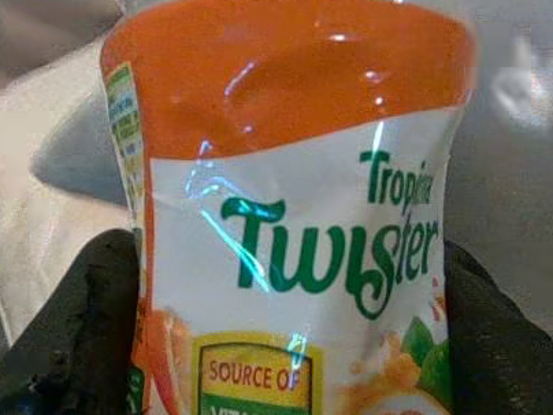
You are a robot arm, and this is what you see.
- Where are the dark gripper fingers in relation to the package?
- The dark fingers are on the left and right of the package, with the package between them.
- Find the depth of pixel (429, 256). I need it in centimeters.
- Somewhere near 7.3cm.
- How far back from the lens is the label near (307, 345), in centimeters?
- I'd estimate 6.2cm.
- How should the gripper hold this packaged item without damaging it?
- It should squeeze gently from both sides, since the packaging looks thin and could crumple.
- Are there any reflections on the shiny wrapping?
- Yes, bright glare streaks show on the wrapping, including across some of the green lettering.
